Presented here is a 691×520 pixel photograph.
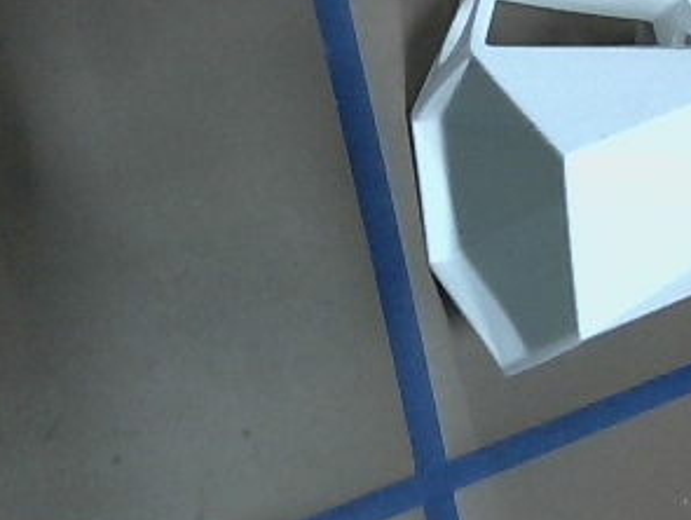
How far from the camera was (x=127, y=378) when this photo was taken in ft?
0.961

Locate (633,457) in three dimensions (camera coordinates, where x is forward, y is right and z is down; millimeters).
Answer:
(352, 94, 66)

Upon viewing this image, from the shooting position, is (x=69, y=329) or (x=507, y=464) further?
(x=507, y=464)

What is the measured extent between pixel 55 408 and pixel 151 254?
45mm

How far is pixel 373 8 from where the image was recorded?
0.974ft

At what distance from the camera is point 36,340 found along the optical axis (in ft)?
0.931

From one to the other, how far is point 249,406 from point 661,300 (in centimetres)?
11.6

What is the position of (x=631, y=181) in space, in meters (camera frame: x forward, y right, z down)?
(0.248, 0.067, -0.018)

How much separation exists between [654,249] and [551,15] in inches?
3.70

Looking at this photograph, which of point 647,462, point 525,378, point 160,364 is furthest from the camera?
point 647,462

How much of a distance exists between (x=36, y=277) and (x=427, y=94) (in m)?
0.109

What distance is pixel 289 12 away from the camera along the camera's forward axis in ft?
0.951

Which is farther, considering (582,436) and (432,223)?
(582,436)

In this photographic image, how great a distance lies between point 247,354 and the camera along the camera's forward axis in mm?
302

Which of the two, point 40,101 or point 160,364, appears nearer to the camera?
point 40,101

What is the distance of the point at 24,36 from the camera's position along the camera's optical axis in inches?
10.65

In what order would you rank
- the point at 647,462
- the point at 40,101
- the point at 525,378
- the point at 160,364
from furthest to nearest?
the point at 647,462 > the point at 525,378 > the point at 160,364 > the point at 40,101

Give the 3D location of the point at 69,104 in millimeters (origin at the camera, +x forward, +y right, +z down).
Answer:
(276, -67, -38)

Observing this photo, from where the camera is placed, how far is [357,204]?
0.305m

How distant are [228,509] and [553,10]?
0.554ft

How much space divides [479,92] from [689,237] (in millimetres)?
63

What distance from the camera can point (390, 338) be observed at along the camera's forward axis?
12.40 inches

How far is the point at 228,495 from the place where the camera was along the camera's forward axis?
0.307m
